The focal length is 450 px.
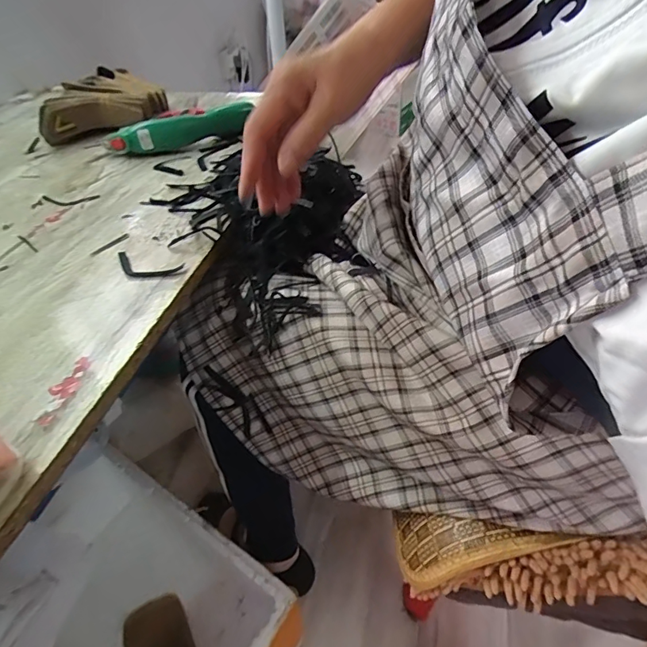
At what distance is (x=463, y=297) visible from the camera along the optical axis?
0.804 ft

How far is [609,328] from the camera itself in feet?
0.556

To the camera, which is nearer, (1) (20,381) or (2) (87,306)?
(1) (20,381)

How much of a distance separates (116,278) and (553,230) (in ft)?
1.280

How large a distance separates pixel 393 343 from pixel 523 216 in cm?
18.1

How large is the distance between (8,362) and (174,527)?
49.2cm

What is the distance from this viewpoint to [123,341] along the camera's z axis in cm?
36.8

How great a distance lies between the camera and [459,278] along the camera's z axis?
0.245 m

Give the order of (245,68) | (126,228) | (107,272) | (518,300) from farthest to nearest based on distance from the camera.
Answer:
(245,68), (126,228), (107,272), (518,300)

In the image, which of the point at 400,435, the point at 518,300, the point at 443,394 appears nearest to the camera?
the point at 518,300

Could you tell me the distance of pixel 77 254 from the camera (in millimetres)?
471

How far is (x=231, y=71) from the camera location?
165.6cm

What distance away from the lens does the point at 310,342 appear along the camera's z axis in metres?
0.419

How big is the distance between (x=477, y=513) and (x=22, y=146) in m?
0.838

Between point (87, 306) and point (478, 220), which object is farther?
point (87, 306)

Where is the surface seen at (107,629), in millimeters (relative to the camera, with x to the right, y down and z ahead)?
(-319, 451, 661)

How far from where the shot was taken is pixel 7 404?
327 mm

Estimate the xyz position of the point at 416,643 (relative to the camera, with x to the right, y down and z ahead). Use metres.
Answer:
(0.134, 0.458, 0.642)

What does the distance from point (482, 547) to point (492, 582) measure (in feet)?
0.084

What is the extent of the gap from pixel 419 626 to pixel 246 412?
43.7 centimetres

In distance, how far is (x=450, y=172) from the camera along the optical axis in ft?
0.805

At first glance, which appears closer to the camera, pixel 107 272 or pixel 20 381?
pixel 20 381

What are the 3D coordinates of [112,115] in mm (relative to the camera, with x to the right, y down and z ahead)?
(-342, -337, 727)
